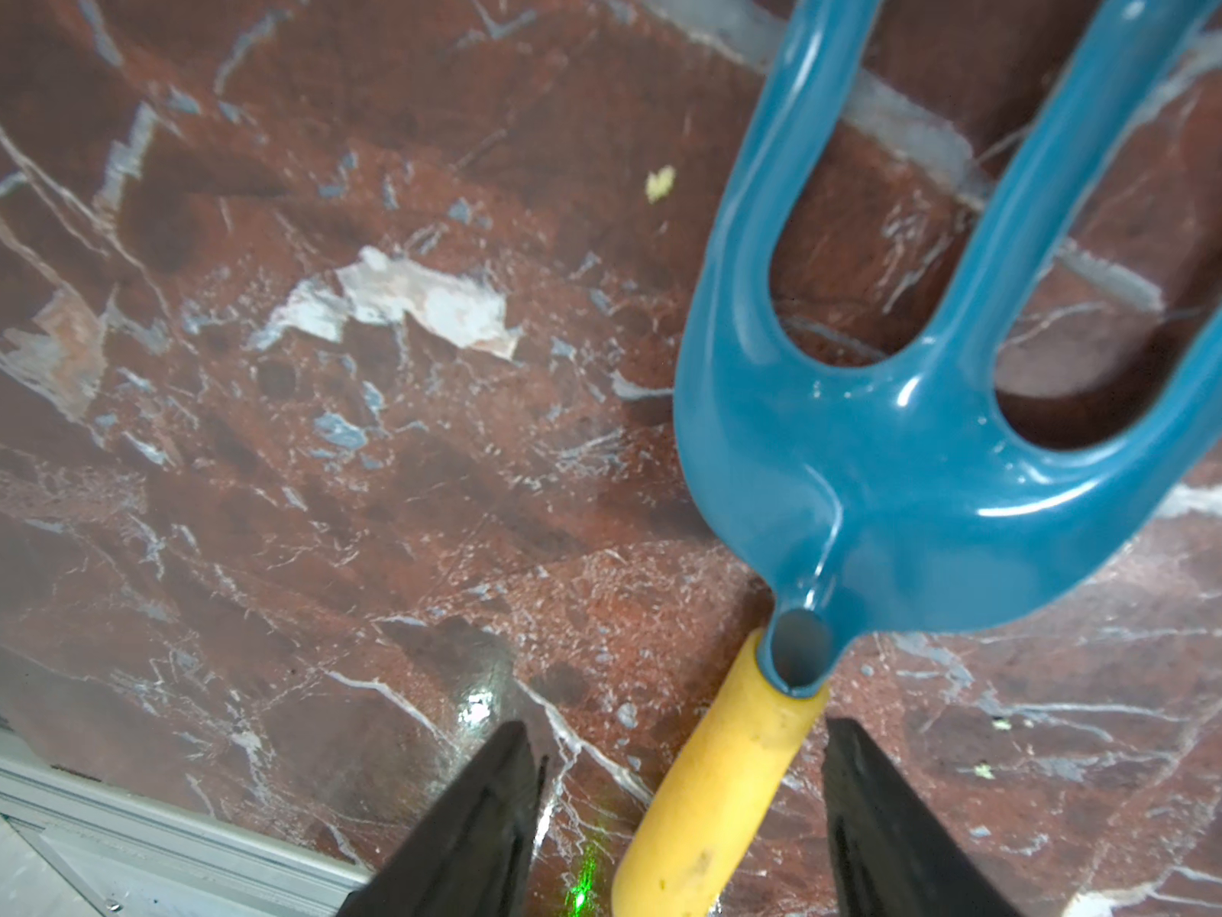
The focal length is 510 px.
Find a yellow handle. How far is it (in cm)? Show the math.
Position in the image: (698, 826)
Edges: (672, 765), (763, 815)
Apparent size = sqrt((763 - 672)**2 + (815 - 765)**2) = 104 px
Real size ~ 2.0 cm
Depth = focal length * real size / apparent size = 510 * 2.0 / 104 = 9.8 cm
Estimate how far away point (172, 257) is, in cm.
9.3
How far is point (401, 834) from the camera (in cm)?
19.2
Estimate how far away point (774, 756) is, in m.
0.096
